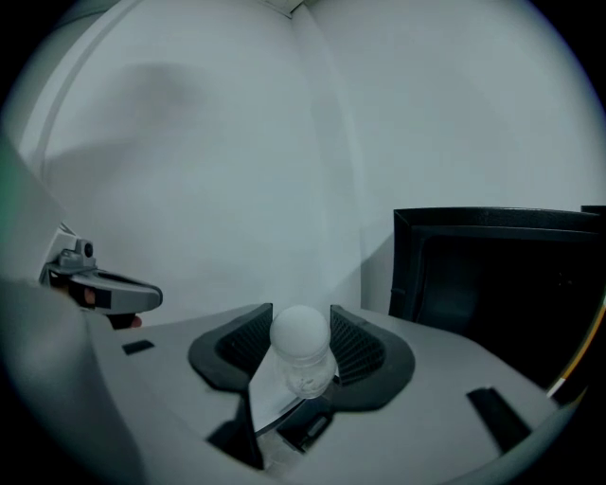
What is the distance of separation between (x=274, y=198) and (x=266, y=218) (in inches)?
2.79

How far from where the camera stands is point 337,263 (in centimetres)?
59.6

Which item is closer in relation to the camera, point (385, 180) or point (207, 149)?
point (207, 149)

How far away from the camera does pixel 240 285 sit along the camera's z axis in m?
0.375

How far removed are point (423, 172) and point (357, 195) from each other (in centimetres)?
24.2

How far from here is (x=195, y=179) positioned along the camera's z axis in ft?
0.941

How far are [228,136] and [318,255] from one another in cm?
52.2

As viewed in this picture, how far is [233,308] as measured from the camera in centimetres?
35.9

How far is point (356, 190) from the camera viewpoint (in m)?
0.498

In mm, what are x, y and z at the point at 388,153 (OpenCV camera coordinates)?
(303, -298, 423)

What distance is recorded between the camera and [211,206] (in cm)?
32.0

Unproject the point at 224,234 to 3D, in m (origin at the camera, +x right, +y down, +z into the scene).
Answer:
(-0.205, -0.009, 0.347)

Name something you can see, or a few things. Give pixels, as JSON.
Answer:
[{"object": "round white cap", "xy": [300, 332]}]

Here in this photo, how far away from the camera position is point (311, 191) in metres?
0.551

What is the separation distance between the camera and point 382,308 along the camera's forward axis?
1.771 ft

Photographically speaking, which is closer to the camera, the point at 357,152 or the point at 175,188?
the point at 175,188

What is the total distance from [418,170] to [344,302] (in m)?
0.591

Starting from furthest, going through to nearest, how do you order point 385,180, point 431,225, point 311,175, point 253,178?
point 311,175
point 385,180
point 253,178
point 431,225
